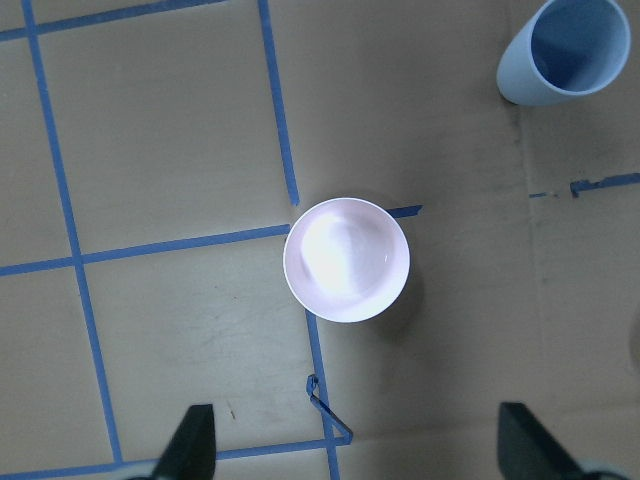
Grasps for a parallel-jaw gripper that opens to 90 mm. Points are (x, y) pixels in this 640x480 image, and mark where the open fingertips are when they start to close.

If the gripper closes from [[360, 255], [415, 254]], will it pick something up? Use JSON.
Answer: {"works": true}

